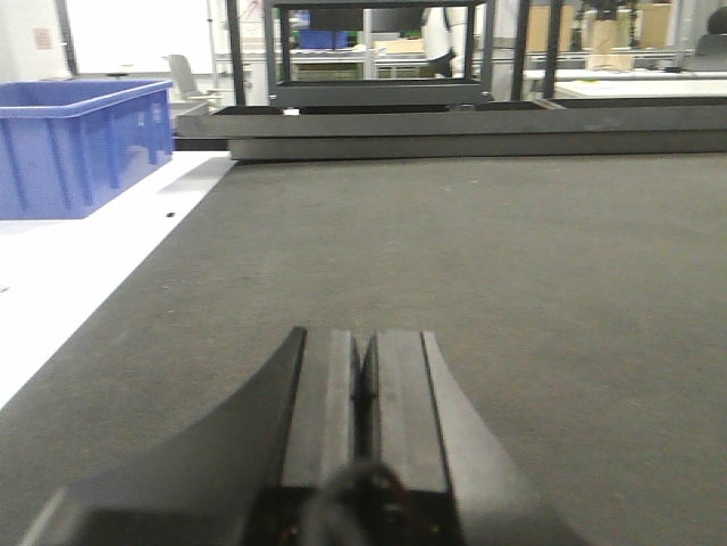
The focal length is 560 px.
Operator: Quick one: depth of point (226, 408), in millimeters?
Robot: 91 millimetres.
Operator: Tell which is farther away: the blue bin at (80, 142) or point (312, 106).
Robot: Point (312, 106).
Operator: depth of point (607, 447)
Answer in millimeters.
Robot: 308 millimetres.
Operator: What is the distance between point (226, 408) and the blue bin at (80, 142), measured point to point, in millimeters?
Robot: 837 millimetres.
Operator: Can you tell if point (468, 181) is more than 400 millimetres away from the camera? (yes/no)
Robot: Yes.
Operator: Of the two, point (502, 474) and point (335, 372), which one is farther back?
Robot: Point (335, 372).
